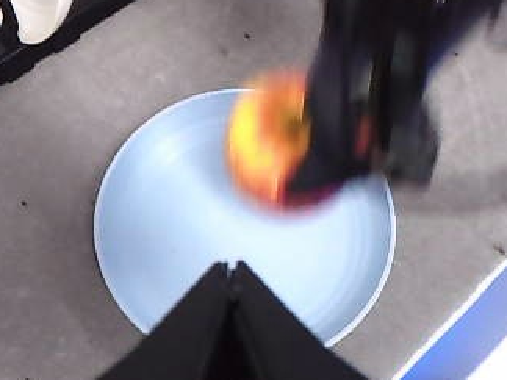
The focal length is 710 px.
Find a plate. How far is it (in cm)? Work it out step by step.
Position in the image: (174, 218)
Edges: (96, 204), (393, 224)
Size in pixels = sqrt((393 - 96)^2 + (224 - 204)^2) = 298 px
Actual size: about 20.0 cm
Depth = focal length * actual size / size in pixels = 710 * 20.0 / 298 = 47.7 cm
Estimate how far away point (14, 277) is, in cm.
47.5
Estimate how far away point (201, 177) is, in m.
0.504
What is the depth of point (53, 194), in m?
0.504
